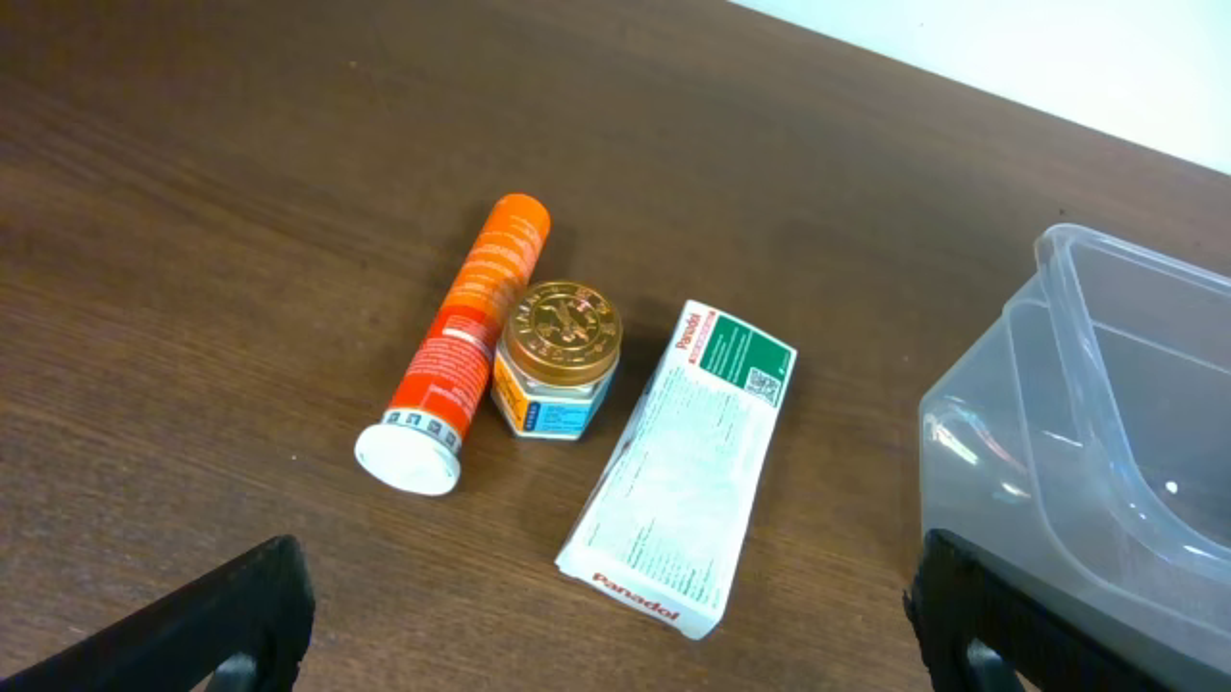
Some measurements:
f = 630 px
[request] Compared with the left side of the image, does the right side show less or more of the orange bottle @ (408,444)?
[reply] Less.
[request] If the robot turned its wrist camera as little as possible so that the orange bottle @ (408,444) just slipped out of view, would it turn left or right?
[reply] Right.
